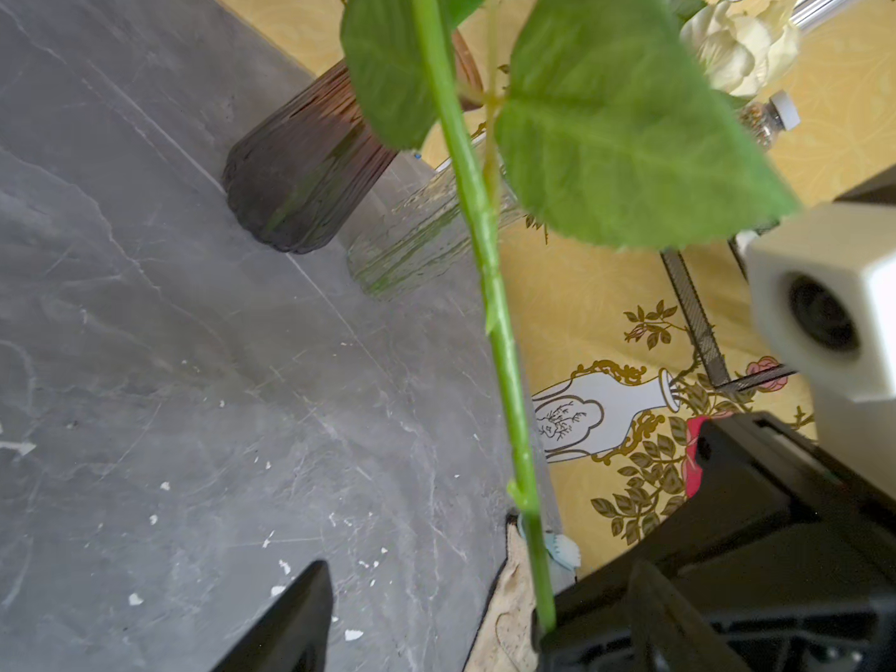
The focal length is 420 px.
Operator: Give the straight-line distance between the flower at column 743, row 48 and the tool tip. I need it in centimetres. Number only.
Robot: 42.9
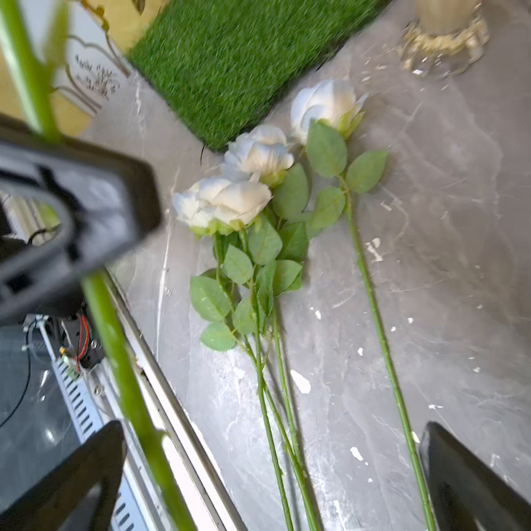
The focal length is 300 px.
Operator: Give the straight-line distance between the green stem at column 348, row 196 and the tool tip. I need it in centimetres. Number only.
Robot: 27.1
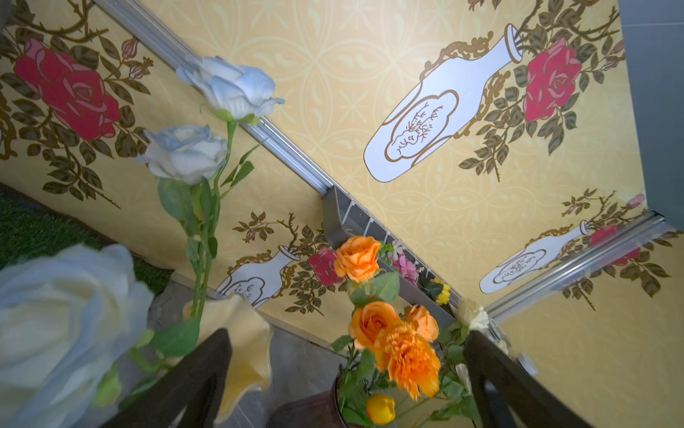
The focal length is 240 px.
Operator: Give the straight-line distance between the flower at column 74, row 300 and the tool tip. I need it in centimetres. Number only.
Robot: 12.8
